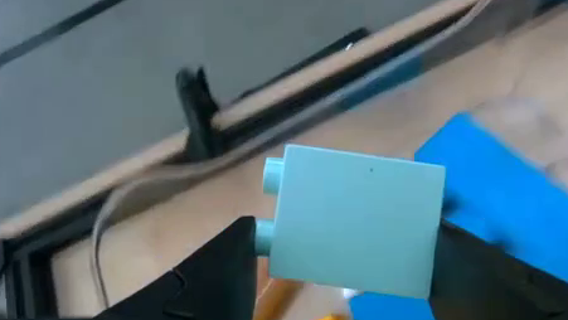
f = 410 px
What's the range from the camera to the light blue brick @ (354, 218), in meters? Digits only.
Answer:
0.092
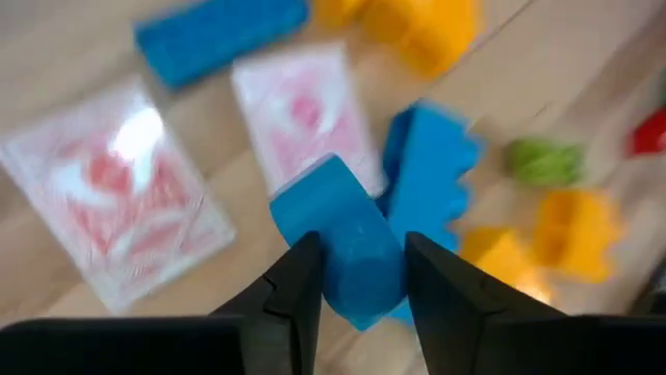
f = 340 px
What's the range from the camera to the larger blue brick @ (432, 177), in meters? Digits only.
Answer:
0.205
